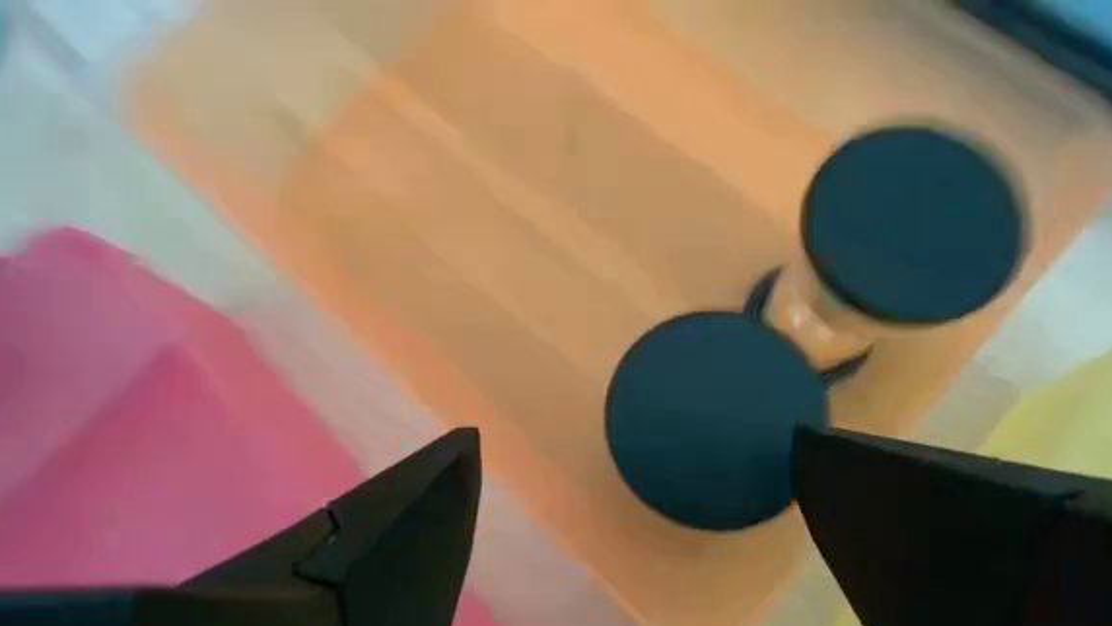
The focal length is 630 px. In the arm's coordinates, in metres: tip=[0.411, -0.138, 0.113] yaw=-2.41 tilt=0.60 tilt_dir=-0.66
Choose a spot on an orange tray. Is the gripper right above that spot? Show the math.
Orange tray: pixel (547, 214)
Spot straight below the gripper: (651, 464)
Offset right in the picture: about -0.042 m
Offset up in the picture: about 0.105 m
Picture right, in the arm's axes = (cos(yaw), sin(yaw)) = (cos(-2.41), sin(-2.41)) = (-0.744, -0.668)
Picture up, in the arm's axes = (-sin(yaw), cos(yaw)) = (0.668, -0.744)
Move = offset right * picture right + offset up * picture up = -0.042 * (-0.744, -0.668) + 0.105 * (0.668, -0.744) = (0.101, -0.050) m
New position = tip + move = (0.411, -0.138) + (0.101, -0.050) = (0.512, -0.188) m
Length of the move = sqrt(0.101^2 + (-0.050)^2) = 0.113 m
Lined up (within 0.02 m)? 0.113 >= 0.02, so no
